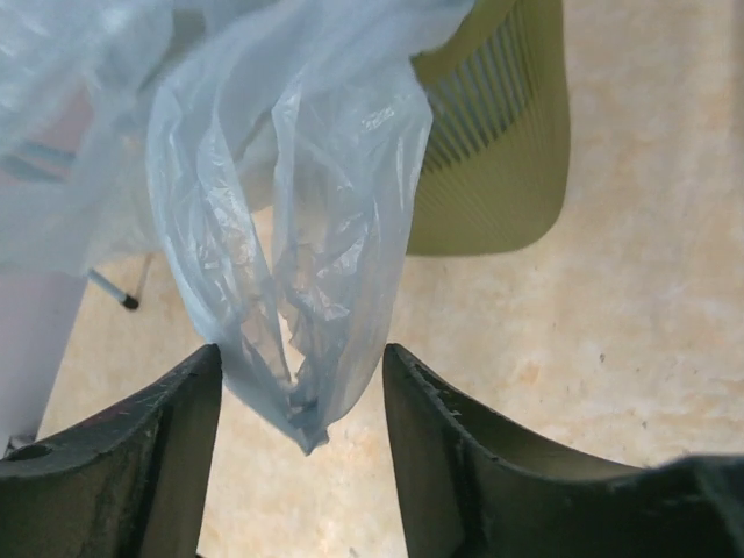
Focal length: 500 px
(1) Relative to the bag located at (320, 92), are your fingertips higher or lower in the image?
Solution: lower
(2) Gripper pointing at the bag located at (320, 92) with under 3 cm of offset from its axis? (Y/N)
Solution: N
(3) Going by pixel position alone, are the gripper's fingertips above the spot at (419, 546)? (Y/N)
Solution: Y
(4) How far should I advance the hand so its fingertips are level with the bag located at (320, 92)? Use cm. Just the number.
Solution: 5.6
